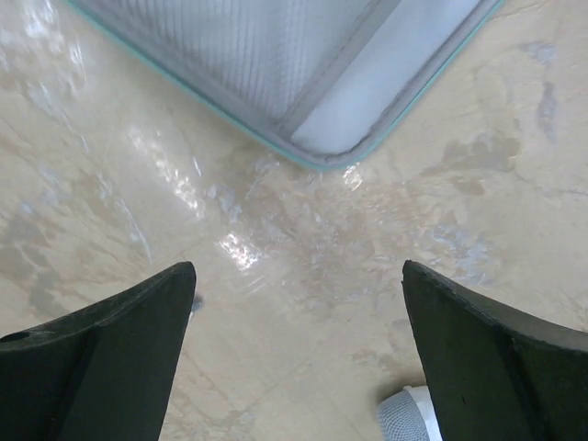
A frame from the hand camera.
Along the viewing direction, how far away is the surface at (60, 289)?
=> About 24.7 cm from the camera.
depth from camera for the surface at (534, 96)
=> The depth is 24.5 cm.
Between the surface at (487, 176) and the surface at (409, 273), which is nearer the lens?
=> The surface at (409, 273) is the nearer one.
Is the surface at (512, 126) less than 49 cm away from where the picture was taken? Write 1 for yes and 0 for no.
=> 1
